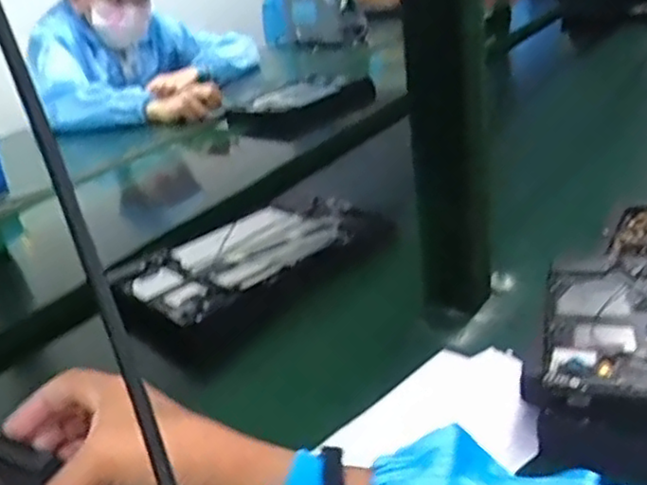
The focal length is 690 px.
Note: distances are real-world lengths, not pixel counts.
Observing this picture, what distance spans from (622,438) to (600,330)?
0.068m

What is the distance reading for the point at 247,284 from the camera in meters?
0.594

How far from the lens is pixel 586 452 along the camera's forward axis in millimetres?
375

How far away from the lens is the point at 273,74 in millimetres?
2186

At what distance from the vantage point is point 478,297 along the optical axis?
1.742ft

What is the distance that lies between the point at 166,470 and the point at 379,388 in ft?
1.055

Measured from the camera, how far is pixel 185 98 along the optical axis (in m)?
1.205

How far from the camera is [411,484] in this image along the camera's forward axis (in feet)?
0.846

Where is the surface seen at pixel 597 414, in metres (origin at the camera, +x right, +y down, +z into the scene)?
(0.145, 0.091, 0.365)

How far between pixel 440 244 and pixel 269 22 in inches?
68.37

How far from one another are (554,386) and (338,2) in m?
1.478

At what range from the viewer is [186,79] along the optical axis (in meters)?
1.408

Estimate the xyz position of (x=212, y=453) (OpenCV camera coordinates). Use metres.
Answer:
(-0.046, 0.088, 0.292)

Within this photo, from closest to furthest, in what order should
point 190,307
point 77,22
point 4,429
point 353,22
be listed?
point 4,429 < point 190,307 < point 77,22 < point 353,22

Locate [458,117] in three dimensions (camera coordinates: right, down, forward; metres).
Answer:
(0.090, -0.083, 0.458)

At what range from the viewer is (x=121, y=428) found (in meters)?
0.296

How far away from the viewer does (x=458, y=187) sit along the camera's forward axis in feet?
1.624

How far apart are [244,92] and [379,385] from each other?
1111 mm

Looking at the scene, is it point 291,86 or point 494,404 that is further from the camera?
point 291,86

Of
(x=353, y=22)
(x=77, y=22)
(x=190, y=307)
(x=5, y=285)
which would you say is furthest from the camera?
(x=353, y=22)

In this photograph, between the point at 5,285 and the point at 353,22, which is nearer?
the point at 5,285

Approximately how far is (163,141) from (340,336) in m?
0.791

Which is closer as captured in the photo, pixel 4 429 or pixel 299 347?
pixel 4 429
